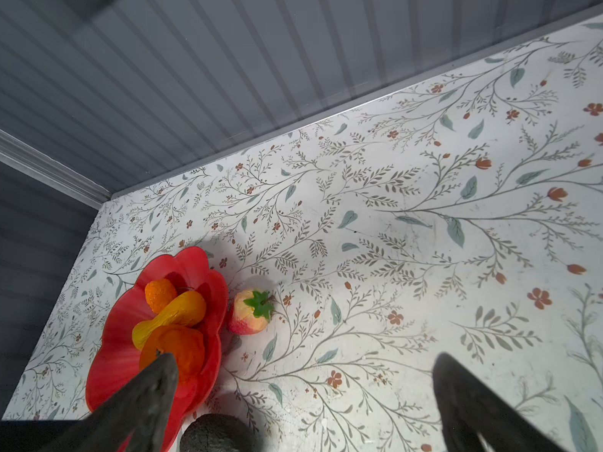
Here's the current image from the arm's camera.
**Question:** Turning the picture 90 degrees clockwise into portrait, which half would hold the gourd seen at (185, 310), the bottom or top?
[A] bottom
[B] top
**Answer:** [B]

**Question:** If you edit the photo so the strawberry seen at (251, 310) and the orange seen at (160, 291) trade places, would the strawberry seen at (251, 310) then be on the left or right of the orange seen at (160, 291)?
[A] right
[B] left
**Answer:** [B]

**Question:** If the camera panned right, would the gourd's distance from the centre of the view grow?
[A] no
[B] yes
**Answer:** [B]

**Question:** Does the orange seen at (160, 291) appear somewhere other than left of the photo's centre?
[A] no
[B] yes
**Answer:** [A]

